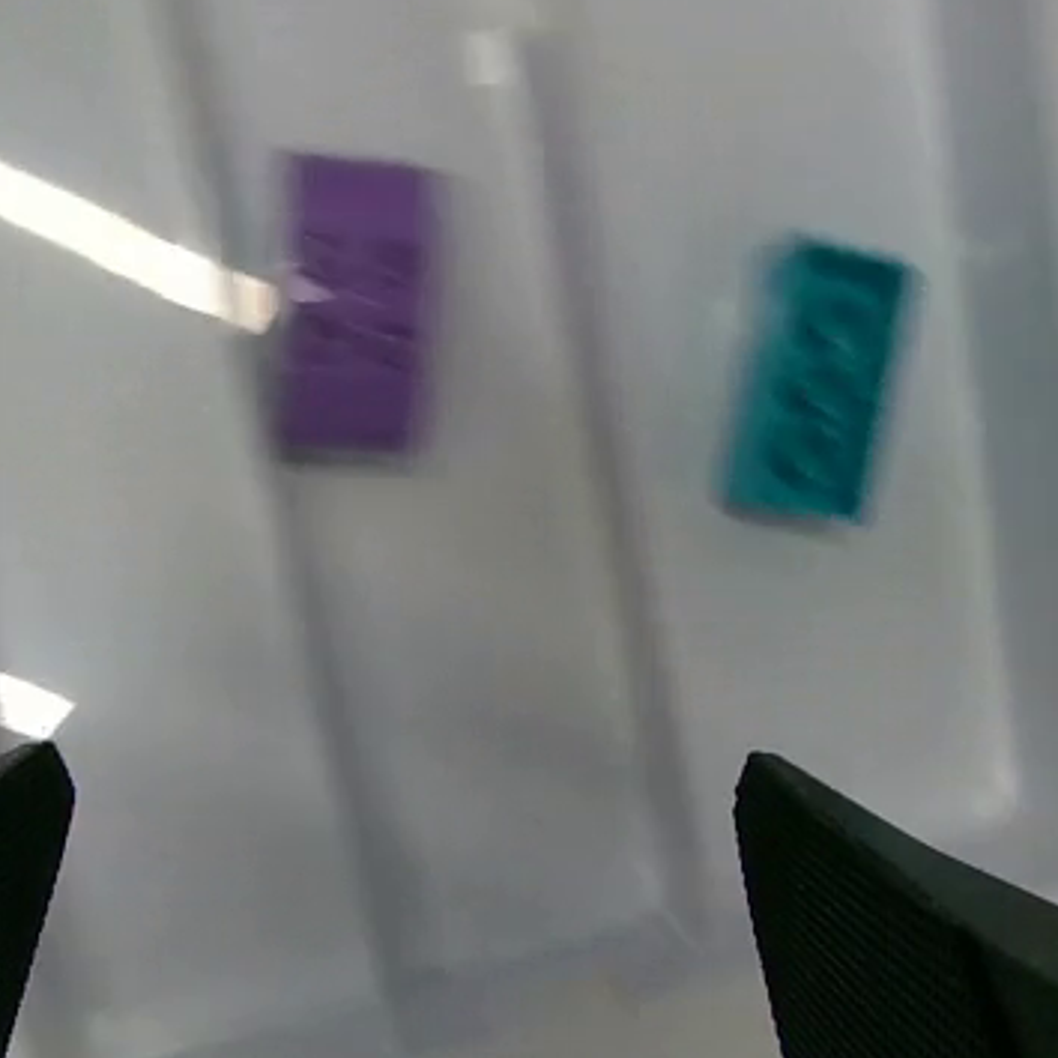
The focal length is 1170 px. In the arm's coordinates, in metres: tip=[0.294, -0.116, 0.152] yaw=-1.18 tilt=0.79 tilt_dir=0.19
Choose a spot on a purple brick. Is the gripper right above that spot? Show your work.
Purple brick: pixel (360, 309)
Going straight down, the gripper lands at: (315, 637)
Error right in the image ≈ 0.007 m
Error up in the image ≈ 0.073 m
Image right, in the arm's axes = (cos(yaw), sin(yaw)) = (cos(-1.18), sin(-1.18)) = (0.381, -0.925)
Image up, in the arm's axes = (-sin(yaw), cos(yaw)) = (0.925, 0.381)
Move = error right · image right + error up · image up = 0.007 · (0.381, -0.925) + 0.073 · (0.925, 0.381) = (0.070, 0.021) m
New position = tip + move = (0.294, -0.116) + (0.070, 0.021) = (0.364, -0.095) m
Length of the move = √(0.070² + 0.021²) = 0.073 m
Lined up (within 0.02 m)? 0.073 ≥ 0.02, so no
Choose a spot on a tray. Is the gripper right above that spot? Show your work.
Tray: pixel (1032, 503)
Going straight down, the gripper lands at: (315, 637)
Error right in the image ≈ 0.187 m
Error up in the image ≈ 0.034 m
Image right, in the arm's axes = (cos(yaw), sin(yaw)) = (cos(-1.18), sin(-1.18)) = (0.381, -0.925)
Image up, in the arm's axes = (-sin(yaw), cos(yaw)) = (0.925, 0.381)
Move = error right · image right + error up · image up = 0.187 · (0.381, -0.925) + 0.034 · (0.925, 0.381) = (0.103, -0.160) m
New position = tip + move = (0.294, -0.116) + (0.103, -0.160) = (0.397, -0.276) m
Length of the move = √(0.103² + (-0.160)²) = 0.190 m
Lined up (within 0.02 m)? 0.190 ≥ 0.02, so no
